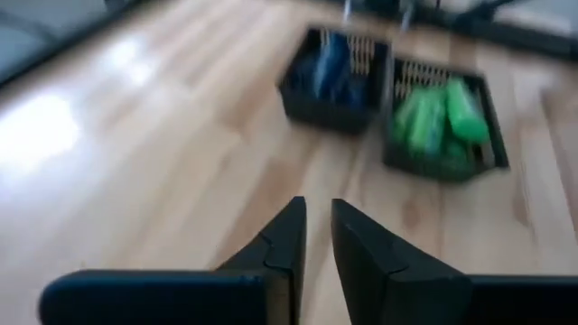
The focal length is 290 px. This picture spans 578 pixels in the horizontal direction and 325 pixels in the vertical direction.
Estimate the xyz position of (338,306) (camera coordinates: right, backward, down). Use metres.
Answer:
(0.037, -0.229, 0.112)

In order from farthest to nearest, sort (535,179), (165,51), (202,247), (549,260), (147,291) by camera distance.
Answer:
(165,51) → (535,179) → (549,260) → (202,247) → (147,291)

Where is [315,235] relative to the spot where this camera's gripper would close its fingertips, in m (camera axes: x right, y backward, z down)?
(0.012, -0.156, 0.045)

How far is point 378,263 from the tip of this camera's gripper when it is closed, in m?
0.05

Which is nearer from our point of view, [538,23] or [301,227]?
[301,227]

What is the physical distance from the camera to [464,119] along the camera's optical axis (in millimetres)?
302

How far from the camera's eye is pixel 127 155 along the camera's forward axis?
0.986 feet

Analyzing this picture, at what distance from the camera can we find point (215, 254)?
0.25 metres

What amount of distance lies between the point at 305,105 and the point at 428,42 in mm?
344

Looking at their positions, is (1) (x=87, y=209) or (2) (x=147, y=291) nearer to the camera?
(2) (x=147, y=291)

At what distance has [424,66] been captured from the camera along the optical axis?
1.181ft

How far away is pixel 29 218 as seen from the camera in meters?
0.25

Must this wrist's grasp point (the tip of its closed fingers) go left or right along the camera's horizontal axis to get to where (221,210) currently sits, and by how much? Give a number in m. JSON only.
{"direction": "left", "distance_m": 0.074}

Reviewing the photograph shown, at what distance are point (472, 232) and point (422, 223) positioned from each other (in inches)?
1.96

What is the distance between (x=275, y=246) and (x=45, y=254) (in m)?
0.26

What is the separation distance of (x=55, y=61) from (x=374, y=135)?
42.6cm

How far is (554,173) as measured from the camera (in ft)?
1.12

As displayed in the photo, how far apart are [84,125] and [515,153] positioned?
0.51 metres

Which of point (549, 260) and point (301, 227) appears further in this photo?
point (549, 260)

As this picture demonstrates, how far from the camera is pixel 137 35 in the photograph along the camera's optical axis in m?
0.44

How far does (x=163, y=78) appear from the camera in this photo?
0.38 meters

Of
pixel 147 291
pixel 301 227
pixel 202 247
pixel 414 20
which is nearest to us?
pixel 147 291

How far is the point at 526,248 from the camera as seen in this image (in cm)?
27.6

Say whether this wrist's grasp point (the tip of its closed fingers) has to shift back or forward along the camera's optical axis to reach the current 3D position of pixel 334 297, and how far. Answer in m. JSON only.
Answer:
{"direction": "forward", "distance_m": 0.124}

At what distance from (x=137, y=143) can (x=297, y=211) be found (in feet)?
0.91

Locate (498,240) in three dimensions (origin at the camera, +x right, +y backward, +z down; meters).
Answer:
(0.200, -0.279, 0.073)

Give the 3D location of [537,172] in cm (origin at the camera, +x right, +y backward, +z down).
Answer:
(29.0, -34.0, 0.9)
